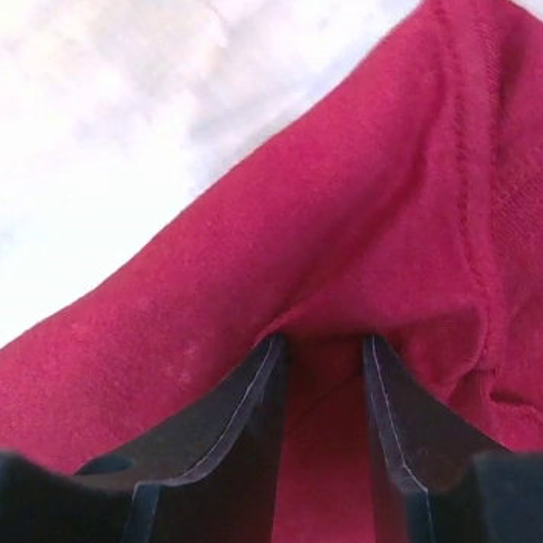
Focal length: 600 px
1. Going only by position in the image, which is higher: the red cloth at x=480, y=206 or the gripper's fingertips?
the red cloth at x=480, y=206
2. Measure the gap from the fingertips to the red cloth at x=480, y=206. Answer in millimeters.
52 mm
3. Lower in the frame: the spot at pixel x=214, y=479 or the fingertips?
the spot at pixel x=214, y=479
